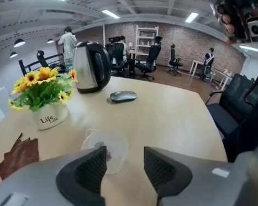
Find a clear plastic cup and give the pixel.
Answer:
(111,148)

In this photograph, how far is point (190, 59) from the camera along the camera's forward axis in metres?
3.59

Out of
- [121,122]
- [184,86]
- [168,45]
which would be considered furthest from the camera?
[168,45]

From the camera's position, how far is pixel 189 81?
2852mm

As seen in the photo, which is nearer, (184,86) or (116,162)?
(116,162)

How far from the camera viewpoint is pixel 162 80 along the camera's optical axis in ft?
8.60

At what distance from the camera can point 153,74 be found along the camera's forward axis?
314.9 centimetres

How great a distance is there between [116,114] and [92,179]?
20.8 cm

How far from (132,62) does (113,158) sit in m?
2.67

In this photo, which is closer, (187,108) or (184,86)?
(187,108)

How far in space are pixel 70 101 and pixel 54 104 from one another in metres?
0.13

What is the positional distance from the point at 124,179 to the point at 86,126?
6.47 inches

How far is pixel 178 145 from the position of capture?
0.18m

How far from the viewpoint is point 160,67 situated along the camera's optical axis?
418.7cm

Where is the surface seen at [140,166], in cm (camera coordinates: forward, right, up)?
(14.2, 2.4, -12.7)

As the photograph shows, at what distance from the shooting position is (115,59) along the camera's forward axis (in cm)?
199.0

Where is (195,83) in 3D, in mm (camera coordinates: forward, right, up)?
(2871, 2694, 832)

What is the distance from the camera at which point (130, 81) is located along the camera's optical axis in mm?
477
